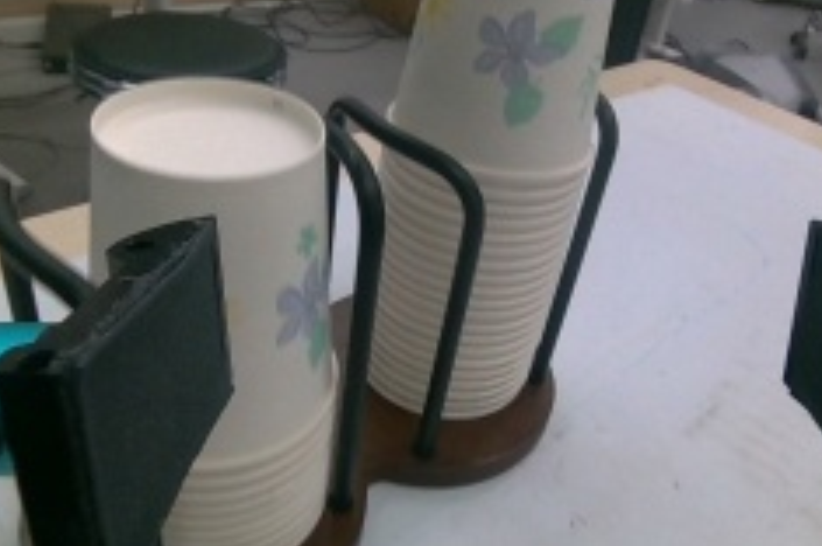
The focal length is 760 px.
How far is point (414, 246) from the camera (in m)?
0.254
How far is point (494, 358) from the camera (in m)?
0.279
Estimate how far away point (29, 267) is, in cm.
14.9
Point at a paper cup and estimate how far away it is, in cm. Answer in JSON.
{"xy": [498, 78], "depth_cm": 22.0}
